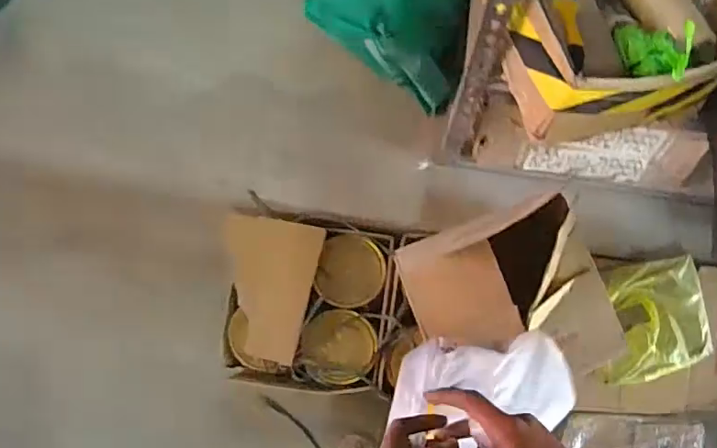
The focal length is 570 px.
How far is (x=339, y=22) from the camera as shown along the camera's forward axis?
101.3 centimetres

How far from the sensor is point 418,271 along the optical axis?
3.161 ft

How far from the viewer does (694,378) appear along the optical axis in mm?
1083

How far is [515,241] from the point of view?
39.46 inches

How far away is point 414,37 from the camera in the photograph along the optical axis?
1.068 meters

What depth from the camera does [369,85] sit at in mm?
1312

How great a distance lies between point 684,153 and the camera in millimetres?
1059

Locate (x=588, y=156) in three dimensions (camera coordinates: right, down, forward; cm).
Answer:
(49.5, -13.6, 113.9)

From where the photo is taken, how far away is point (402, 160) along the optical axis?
128.3 cm

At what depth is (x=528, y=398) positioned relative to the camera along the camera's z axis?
60.3cm
